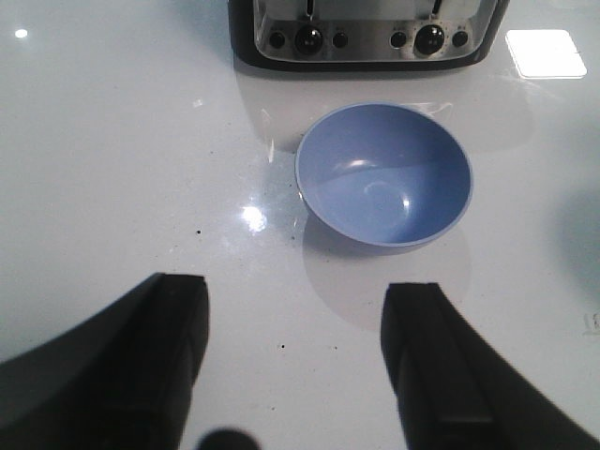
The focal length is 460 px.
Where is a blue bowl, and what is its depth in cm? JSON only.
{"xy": [384, 175], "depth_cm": 40.5}
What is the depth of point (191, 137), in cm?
43.3
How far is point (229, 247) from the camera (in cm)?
37.4
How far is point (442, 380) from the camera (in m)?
0.08
